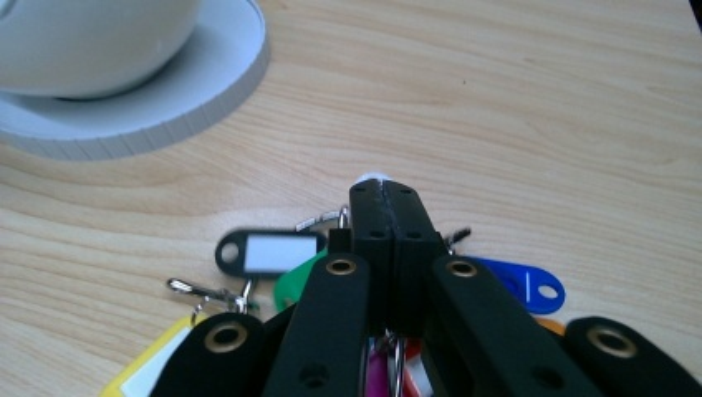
Input: Say which is more distant from the camera: pixel <126, 359> or pixel <249, 30>.
Output: pixel <249, 30>
Input: how much behind pixel <595, 250> is pixel <287, 110>
In mm, please.
Output: 42
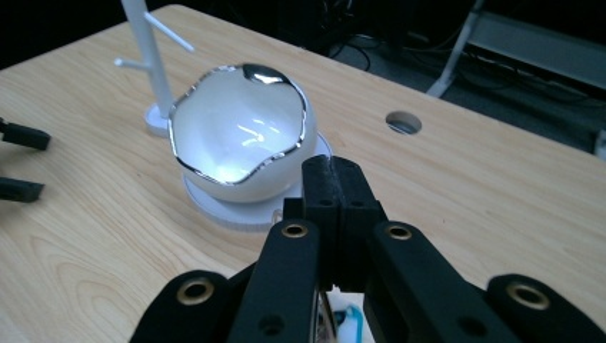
Input: Say which is more distant from the camera: pixel <277, 23> or pixel <266, 225>.
Output: pixel <277, 23>
Input: how much behind pixel <420, 240> is pixel <202, 57>
In mm, please.
Output: 441
